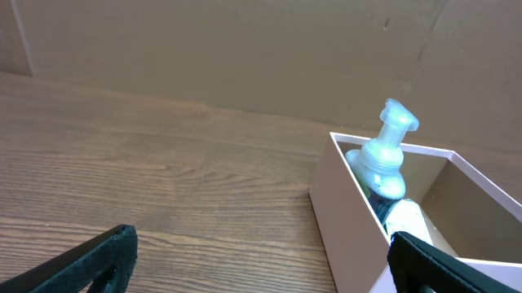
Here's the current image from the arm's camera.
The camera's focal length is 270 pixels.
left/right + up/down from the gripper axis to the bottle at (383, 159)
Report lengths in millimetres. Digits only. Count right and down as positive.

124, 56

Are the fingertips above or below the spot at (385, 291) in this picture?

above

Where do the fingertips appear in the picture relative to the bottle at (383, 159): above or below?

below

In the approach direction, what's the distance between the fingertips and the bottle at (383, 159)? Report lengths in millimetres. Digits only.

165

